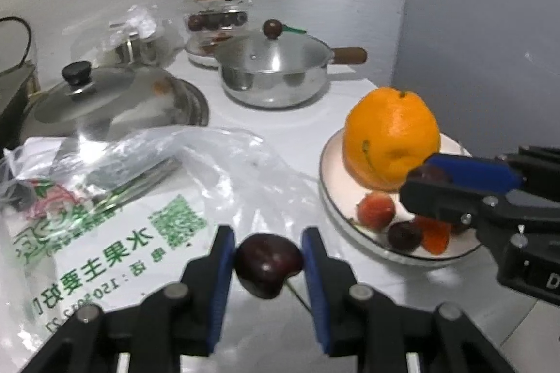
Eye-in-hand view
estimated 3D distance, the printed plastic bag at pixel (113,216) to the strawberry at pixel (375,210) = 24.1 cm.
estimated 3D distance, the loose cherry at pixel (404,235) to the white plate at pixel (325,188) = 7.5 cm.
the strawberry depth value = 22.2 cm.
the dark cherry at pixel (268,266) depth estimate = 10.4 cm.
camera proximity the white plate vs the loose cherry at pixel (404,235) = The loose cherry.
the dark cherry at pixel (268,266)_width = 2.6 cm.
